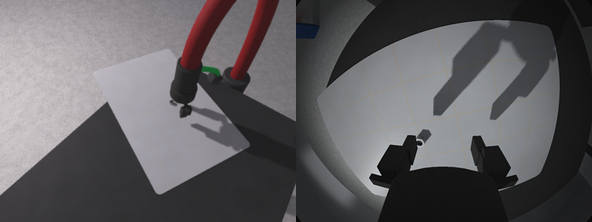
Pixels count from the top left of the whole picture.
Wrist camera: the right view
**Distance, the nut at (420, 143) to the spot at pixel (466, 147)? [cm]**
6.1 cm

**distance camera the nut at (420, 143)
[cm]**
14.0 cm

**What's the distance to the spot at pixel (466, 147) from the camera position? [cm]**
14.1 cm

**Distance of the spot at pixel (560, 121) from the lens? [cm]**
12.4 cm

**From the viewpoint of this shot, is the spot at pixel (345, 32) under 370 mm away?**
no

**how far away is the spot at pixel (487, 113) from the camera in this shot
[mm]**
124 mm

